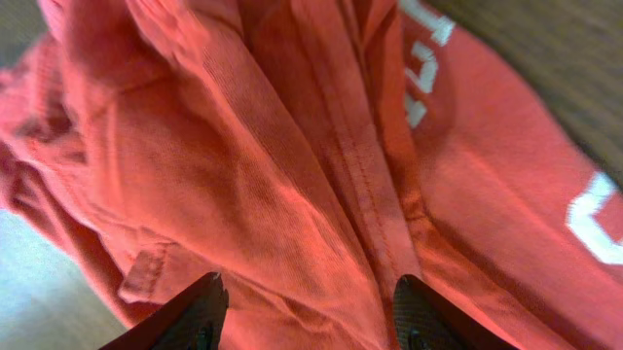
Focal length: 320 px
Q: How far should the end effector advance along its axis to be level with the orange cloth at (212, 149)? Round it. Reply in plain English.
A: Counting only the direction the gripper points, the orange cloth at (212, 149) is ahead of the jaw tips by 4 centimeters.
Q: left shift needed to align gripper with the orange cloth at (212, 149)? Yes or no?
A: Yes.
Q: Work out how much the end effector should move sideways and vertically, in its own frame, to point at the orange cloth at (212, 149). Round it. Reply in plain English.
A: Aligning the claw with the orange cloth at (212, 149) in the gripper's own frame takes 4 centimeters left and 3 centimeters up.
